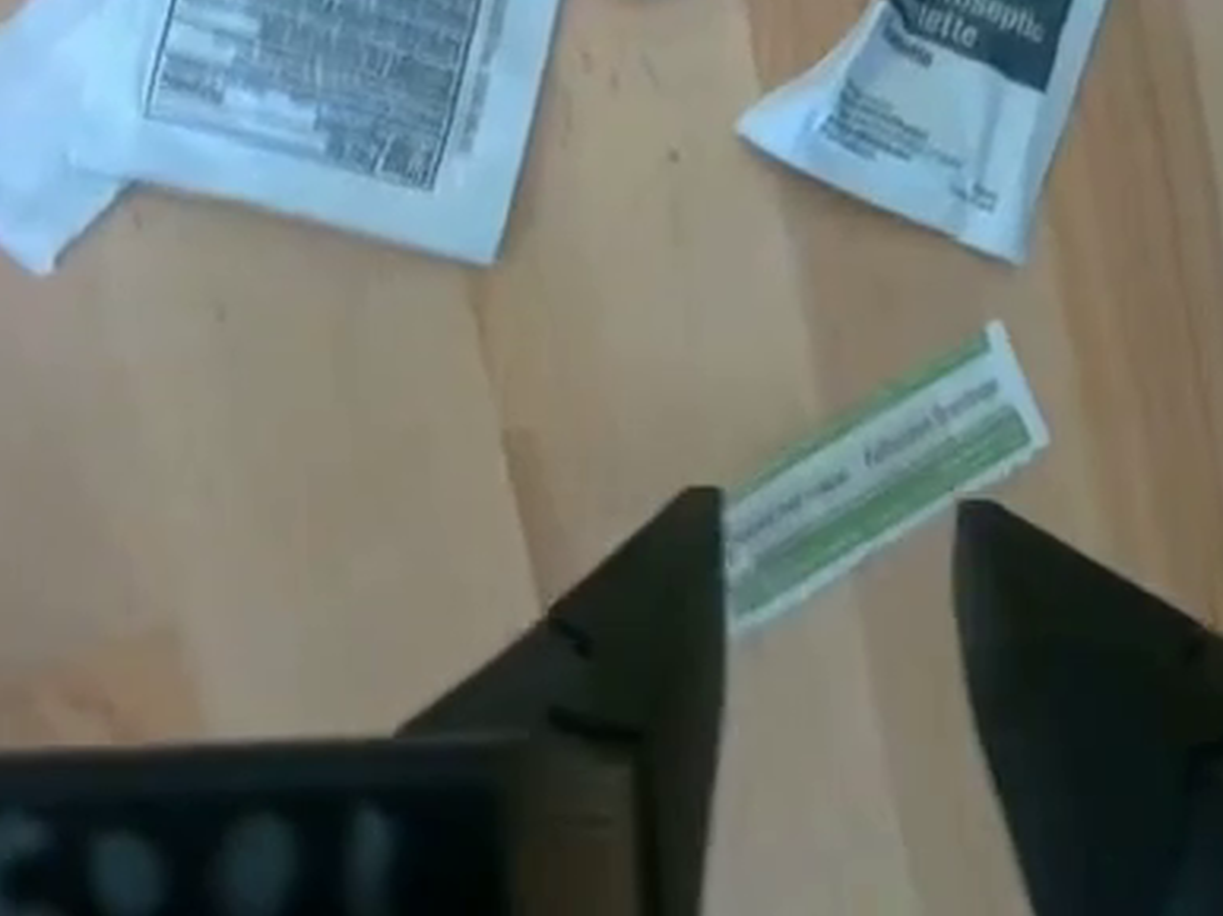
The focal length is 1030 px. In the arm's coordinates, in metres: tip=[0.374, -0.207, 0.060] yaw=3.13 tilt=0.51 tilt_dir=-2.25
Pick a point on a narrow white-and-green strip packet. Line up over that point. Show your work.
Narrow white-and-green strip packet: at (945, 432)
Where the gripper would land: (737, 504)
Gap right in the image: about 0.033 m
Gap up in the image: about 0.009 m
Image right, in the arm's axes = (cos(yaw), sin(yaw)) = (cos(3.13), sin(3.13)) = (-1.000, 0.012)
Image up, in the arm's axes = (-sin(yaw), cos(yaw)) = (-0.012, -1.000)
Move = gap right * image right + gap up * image up = 0.033 * (-1.000, 0.012) + 0.009 * (-0.012, -1.000) = (-0.033, -0.009) m
New position = tip + move = (0.374, -0.207) + (-0.033, -0.009) = (0.341, -0.216) m
Distance to move = sqrt((-0.033)^2 + (-0.009)^2) = 0.034 m
Already lined up (within 0.02 m)? 0.034 >= 0.02, so no
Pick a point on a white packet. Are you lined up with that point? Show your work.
White packet: at (923, 115)
Where the gripper would land: (737, 504)
Gap right in the image: about 0.026 m
Gap up in the image: about 0.057 m
Image right, in the arm's axes = (cos(yaw), sin(yaw)) = (cos(3.13), sin(3.13)) = (-1.000, 0.012)
Image up, in the arm's axes = (-sin(yaw), cos(yaw)) = (-0.012, -1.000)
Move = gap right * image right + gap up * image up = 0.026 * (-1.000, 0.012) + 0.057 * (-0.012, -1.000) = (-0.027, -0.057) m
New position = tip + move = (0.374, -0.207) + (-0.027, -0.057) = (0.347, -0.264) m
Distance to move = sqrt((-0.027)^2 + (-0.057)^2) = 0.063 m
Lined up (within 0.02 m)? 0.063 >= 0.02, so no
